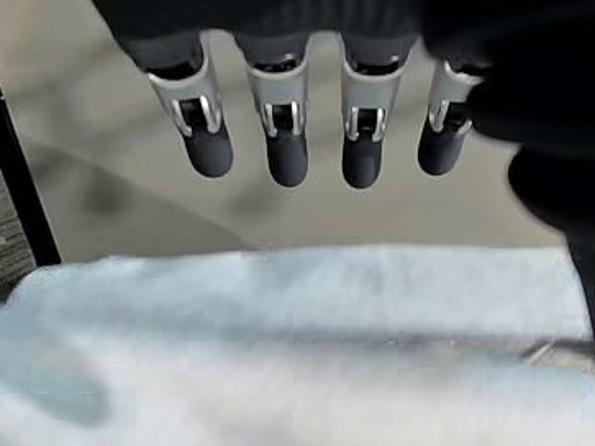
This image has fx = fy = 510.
**depth from camera for point column 220, row 23**
~9.1 centimeters.

**please estimate depth for point column 323, row 27**
~8.6 centimeters.

**Pick the nearer of point column 0, row 79 and point column 458, row 31.**
Point column 458, row 31.

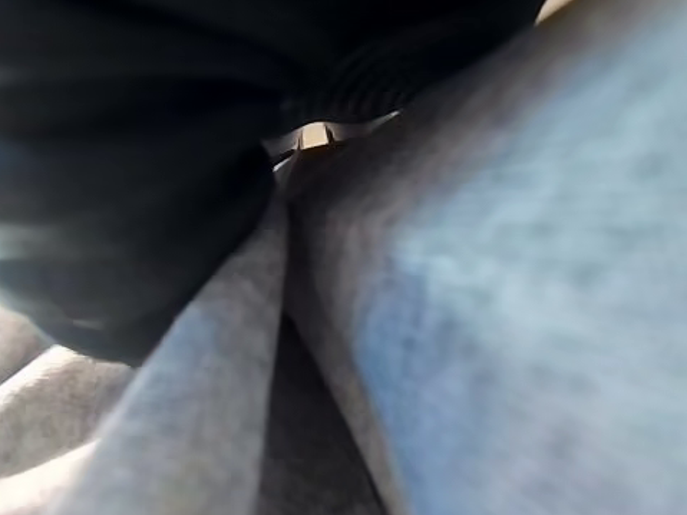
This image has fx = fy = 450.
**depth from camera for point column 369, row 345**
~8.0 centimeters.

**please estimate depth for point column 177, row 132**
~6.6 centimeters.

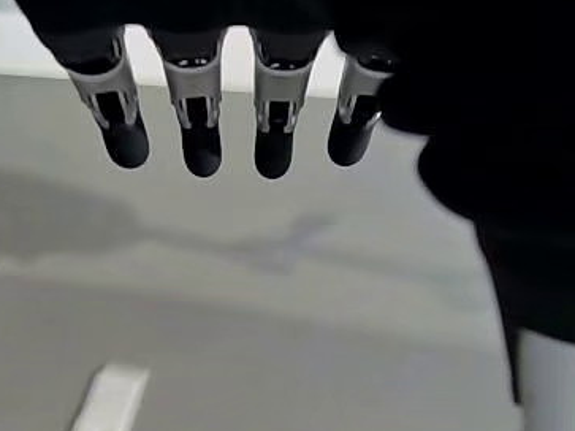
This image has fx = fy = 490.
**depth from camera for point column 173, row 430**
~79.4 centimeters.

**please estimate depth for point column 376, row 110**
~15.2 centimeters.

